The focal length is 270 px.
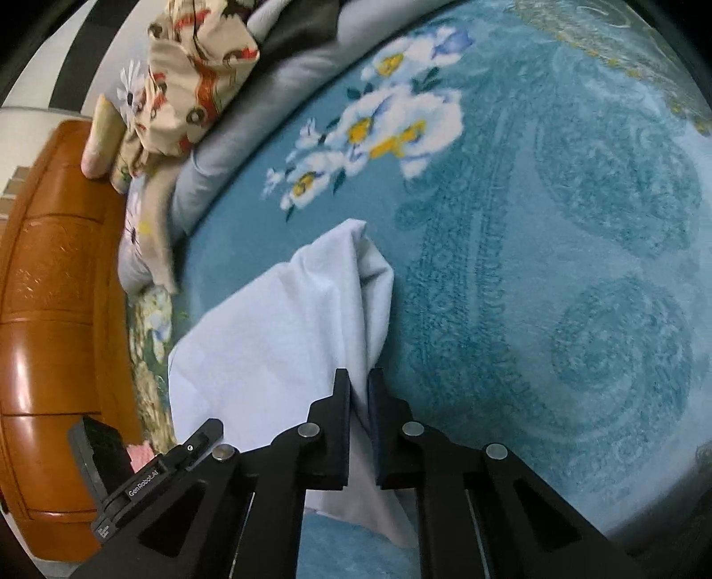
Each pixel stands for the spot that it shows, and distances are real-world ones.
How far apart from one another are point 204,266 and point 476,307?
0.303m

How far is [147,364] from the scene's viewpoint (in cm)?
44.3

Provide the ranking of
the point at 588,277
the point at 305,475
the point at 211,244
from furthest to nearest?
1. the point at 211,244
2. the point at 588,277
3. the point at 305,475

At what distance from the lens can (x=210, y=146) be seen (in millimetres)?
234

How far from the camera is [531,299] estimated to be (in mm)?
112

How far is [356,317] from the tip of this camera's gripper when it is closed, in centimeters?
2.9

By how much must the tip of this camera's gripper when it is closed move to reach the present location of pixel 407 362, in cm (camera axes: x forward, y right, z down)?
(1.9, 2.8, -0.3)

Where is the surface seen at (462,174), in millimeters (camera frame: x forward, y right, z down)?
(135, 61, -73)

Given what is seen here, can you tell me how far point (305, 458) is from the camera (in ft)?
0.226

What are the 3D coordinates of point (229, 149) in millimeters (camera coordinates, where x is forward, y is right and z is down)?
(233, -133, -161)

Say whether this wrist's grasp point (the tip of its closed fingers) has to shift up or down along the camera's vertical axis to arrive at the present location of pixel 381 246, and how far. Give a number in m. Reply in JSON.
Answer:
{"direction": "up", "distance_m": 0.071}

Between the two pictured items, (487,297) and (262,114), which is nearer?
(487,297)

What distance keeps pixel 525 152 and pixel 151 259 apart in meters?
0.455

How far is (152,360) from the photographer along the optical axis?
16.65 inches

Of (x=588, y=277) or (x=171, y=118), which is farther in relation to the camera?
(x=171, y=118)

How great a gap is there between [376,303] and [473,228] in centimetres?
6.6

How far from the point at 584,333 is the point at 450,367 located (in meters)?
0.073

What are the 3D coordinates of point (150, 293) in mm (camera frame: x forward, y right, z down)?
(440, -416, -18)

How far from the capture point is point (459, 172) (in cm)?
13.6

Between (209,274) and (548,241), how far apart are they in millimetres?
322

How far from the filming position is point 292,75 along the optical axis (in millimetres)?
181

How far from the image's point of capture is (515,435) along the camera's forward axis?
10.8 centimetres

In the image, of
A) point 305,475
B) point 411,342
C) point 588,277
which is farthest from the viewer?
point 411,342

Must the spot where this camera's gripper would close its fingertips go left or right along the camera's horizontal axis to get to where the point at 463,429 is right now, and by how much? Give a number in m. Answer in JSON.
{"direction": "right", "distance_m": 0.056}

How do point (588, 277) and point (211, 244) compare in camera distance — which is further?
point (211, 244)

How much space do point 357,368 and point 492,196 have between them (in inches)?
4.46

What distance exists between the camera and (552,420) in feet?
0.321
